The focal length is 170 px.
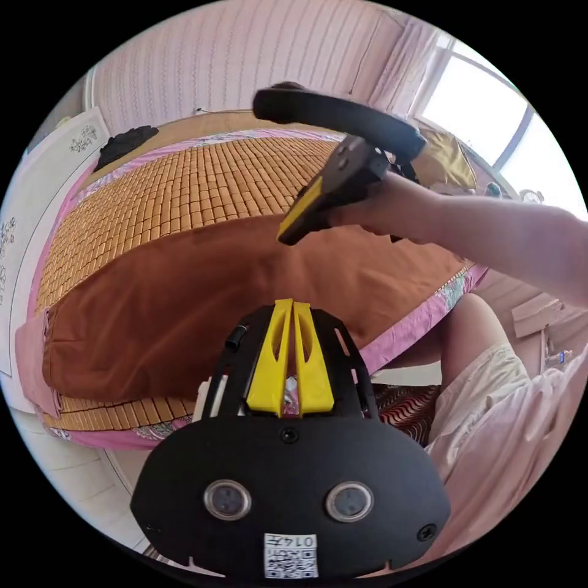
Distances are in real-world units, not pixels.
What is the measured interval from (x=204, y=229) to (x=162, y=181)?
1.188 feet

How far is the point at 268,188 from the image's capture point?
1.386 ft

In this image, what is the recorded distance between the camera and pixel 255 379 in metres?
0.069

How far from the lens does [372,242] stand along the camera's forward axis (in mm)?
383

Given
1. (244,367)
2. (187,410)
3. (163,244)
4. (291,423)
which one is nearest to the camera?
(291,423)

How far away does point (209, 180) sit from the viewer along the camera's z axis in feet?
1.315

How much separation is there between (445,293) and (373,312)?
305 mm

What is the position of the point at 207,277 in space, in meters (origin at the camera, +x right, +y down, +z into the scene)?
(-0.146, -0.037, 0.261)

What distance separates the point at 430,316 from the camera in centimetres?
35.5

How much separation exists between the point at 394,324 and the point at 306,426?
12.73 inches

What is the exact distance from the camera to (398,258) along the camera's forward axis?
1.247 ft

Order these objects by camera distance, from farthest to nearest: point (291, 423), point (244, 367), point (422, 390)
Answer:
point (422, 390)
point (244, 367)
point (291, 423)

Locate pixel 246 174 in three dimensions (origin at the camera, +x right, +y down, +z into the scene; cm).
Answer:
(-15.5, -38.9, 43.8)

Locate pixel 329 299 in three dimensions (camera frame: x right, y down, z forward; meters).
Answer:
(0.055, 0.000, 0.291)

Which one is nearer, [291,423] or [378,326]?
[291,423]

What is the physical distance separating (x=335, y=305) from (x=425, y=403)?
13.76 inches

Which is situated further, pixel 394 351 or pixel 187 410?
pixel 394 351

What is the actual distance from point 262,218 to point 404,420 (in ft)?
1.802

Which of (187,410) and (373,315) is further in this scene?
(373,315)

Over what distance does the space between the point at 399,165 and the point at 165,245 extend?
3.348 feet

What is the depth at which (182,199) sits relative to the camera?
13.83 inches

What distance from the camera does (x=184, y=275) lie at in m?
0.250

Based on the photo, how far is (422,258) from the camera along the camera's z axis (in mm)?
407
